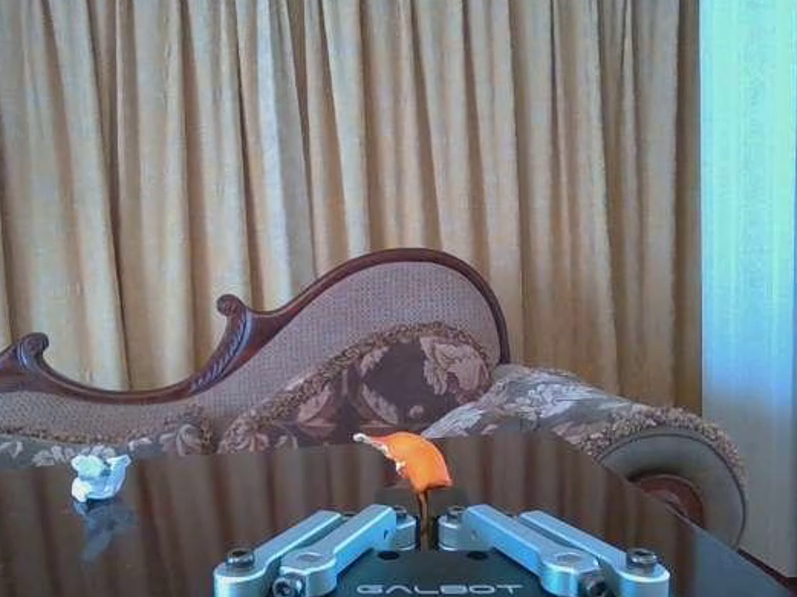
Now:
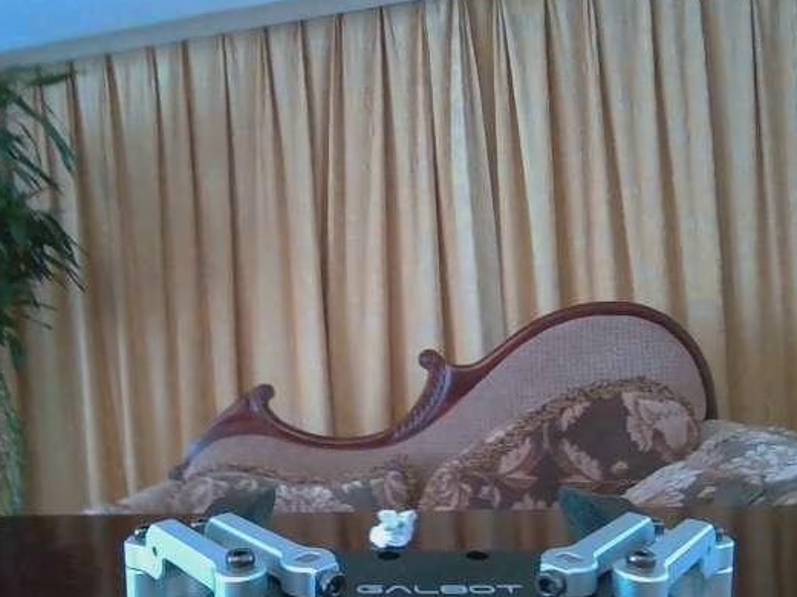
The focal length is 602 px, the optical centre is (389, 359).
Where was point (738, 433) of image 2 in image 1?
[523, 375]
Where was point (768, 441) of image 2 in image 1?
[547, 381]
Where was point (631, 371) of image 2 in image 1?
[430, 316]
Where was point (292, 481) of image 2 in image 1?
[69, 441]
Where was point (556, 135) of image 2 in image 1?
[367, 77]
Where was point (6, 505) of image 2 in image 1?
out of view
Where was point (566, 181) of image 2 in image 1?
[378, 126]
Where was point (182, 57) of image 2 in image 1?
out of view
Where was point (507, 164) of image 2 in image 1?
[317, 103]
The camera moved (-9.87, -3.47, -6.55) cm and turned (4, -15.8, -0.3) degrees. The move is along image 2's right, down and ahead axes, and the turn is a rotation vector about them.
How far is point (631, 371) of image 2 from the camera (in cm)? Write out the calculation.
Match in image 1: (430, 316)
Lens distortion: small
Without the rotation = (430, 316) rotated by (-4, 15.8, 0.3) degrees = (604, 358)
Disparity in x = 604 - 631 = -27 px
Pixels from centre = 604 - 389 = 215 px
Depth = (focal length * move right - pixels from centre * move ahead) / disparity = (602 * (-9.87) - 215 * (-6.55)) / (-27) = (-5941.74 - (-1408.25)) / (-27) = -4533.49 / (-27) = 167.9 cm
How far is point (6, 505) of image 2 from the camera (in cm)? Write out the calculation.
Match in image 1: out of view, so can't triangulate
Depth ≈ 206.1 cm
